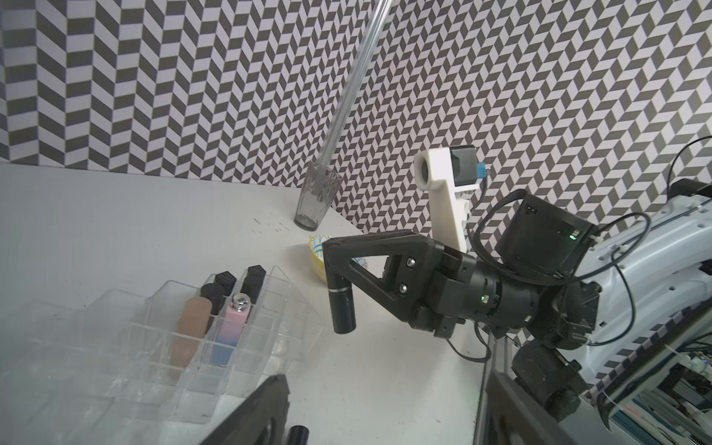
sideways alignment to the organizer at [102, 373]:
left: 246 mm
TCP approach offset of the organizer:
86 mm
